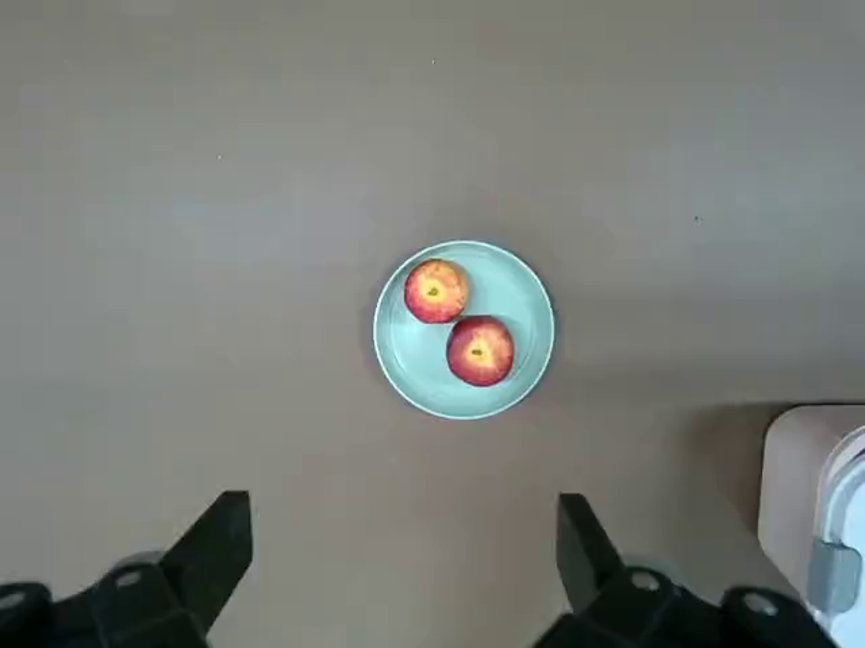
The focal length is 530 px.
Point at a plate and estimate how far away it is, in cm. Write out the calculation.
Pixel: (508, 290)
Edges: (373, 330), (553, 330)
Span in the image = 553 − 373 = 180 px
True span ≈ 19.9 cm
Distance from the camera = focal length × true span / span in the image = 530 × 19.9 / 180 = 58.6 cm
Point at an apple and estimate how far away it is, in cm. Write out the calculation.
Pixel: (479, 343)
Edges: (480, 316), (480, 385)
Span in the image = 385 − 316 = 69 px
True span ≈ 7.1 cm
Distance from the camera = focal length × true span / span in the image = 530 × 7.1 / 69 = 54.5 cm
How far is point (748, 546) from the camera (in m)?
0.624
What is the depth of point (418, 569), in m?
0.644
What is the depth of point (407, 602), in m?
0.651
